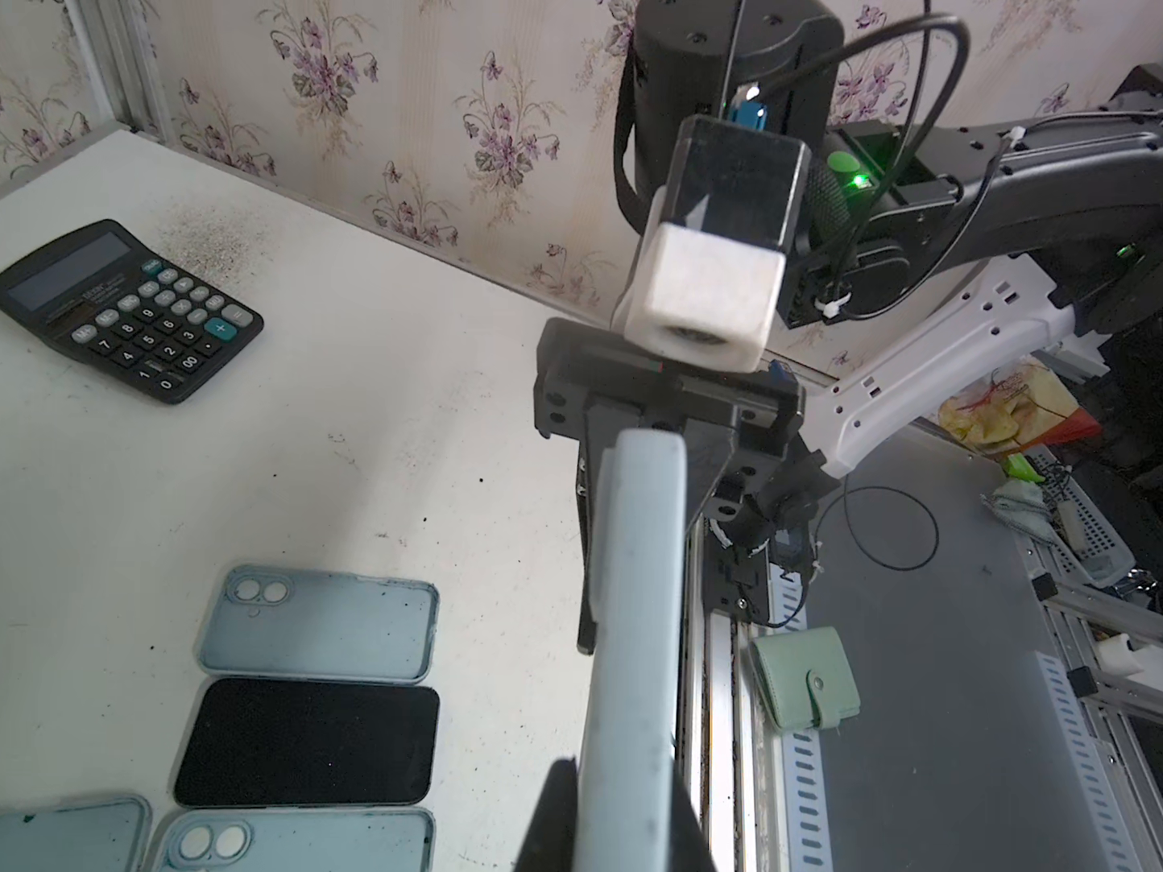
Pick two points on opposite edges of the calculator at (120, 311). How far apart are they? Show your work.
Physical size ≈ 11.6 cm
Edges: (87, 364), (157, 255)
Size in the image = sqrt((157 - 87)^2 + (364 - 255)^2) = 130 px
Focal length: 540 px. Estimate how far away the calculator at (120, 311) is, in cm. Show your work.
Distance from the camera = focal length * physical size / size in the image = 540 * 11.6 / 130 = 48.2 cm
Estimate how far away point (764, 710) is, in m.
0.49
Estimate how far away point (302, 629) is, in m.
0.40
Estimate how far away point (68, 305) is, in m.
0.44
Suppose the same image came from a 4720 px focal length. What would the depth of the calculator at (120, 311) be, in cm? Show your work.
Distance from the camera = focal length * physical size / size in the image = 4720 * 11.6 / 130 = 421.2 cm
